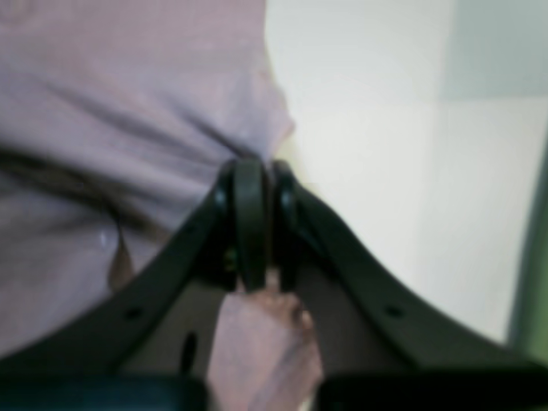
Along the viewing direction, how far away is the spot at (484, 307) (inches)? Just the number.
8.7

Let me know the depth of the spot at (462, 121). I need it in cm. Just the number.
22.7

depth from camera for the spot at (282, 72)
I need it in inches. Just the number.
7.6

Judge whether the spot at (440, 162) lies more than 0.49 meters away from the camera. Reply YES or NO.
NO

